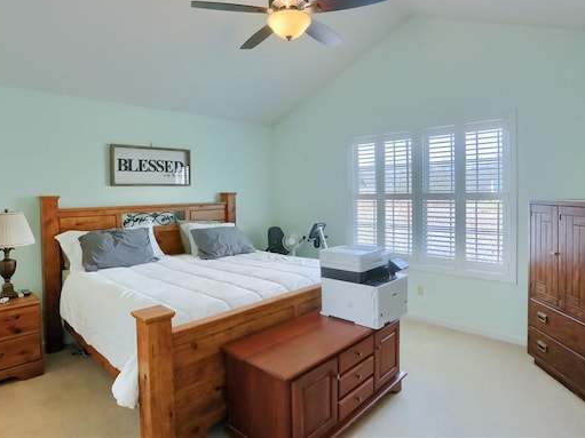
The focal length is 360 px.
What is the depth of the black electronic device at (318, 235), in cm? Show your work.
Edge pixels: (316, 222), (316, 248)
Actual size ≈ 31.1 cm
Size in the image = 248 - 222 = 26 px
Distance from the camera = focal length × actual size / size in the image = 360 × 31.1 / 26 = 430.6 cm
